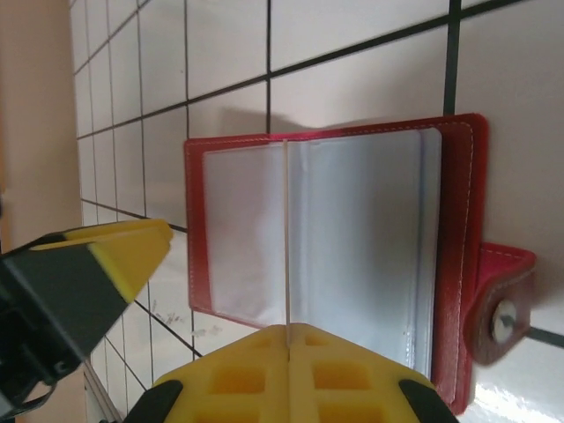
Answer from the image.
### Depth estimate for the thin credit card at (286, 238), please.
about 17.3 cm

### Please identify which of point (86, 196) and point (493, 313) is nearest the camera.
point (493, 313)

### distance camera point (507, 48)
about 10.5 cm

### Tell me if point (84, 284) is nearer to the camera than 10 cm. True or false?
false

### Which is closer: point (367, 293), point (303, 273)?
point (367, 293)

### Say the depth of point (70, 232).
about 21.5 cm

